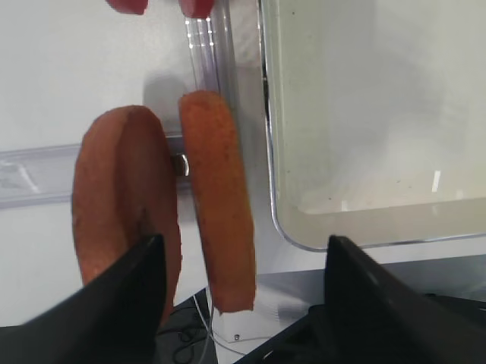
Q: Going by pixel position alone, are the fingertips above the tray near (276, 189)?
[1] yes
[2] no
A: 2
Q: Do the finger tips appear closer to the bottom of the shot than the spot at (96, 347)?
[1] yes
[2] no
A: 2
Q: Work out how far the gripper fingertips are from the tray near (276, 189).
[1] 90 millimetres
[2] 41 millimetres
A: 1
